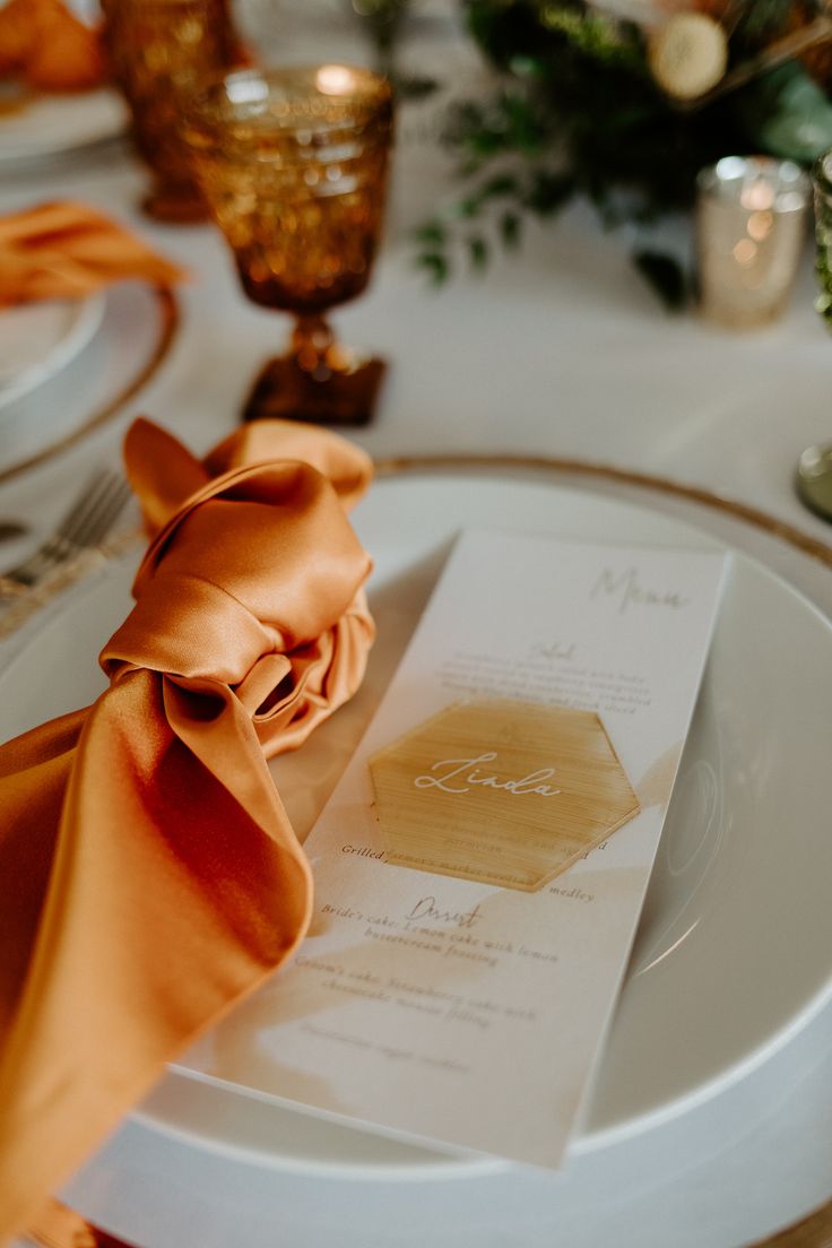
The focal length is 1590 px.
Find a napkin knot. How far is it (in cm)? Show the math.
Location: (253, 599)
Edge pixels: (263, 746), (278, 465)
Span in the image = √((278 − 263)² + (746 − 465)²) = 281 px
True span ≈ 9.0 cm
Depth = focal length × true span / span in the image = 1590 × 9.0 / 281 = 50.9 cm
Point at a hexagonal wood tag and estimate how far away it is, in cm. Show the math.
Location: (499, 793)
Edge pixels: (377, 803), (629, 782)
Span in the image = √((629 − 377)² + (803 − 782)²) = 253 px
True span ≈ 7.8 cm
Depth = focal length × true span / span in the image = 1590 × 7.8 / 253 = 49.0 cm
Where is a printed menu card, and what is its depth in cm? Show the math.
Location: (494, 850)
Edge pixels: (384, 1129), (614, 546)
Span in the image = √((614 − 384)² + (1129 − 546)²) = 627 px
True span ≈ 18.6 cm
Depth = focal length × true span / span in the image = 1590 × 18.6 / 627 = 47.2 cm
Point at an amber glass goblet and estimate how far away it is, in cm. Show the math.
Location: (301, 217)
Edge pixels: (284, 70), (321, 422)
Span in the image = √((321 − 284)² + (422 − 70)²) = 354 px
True span ≈ 15.1 cm
Depth = focal length × true span / span in the image = 1590 × 15.1 / 354 = 67.8 cm
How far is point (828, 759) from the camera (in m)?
0.48
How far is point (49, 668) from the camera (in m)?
0.54
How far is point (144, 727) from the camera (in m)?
0.47
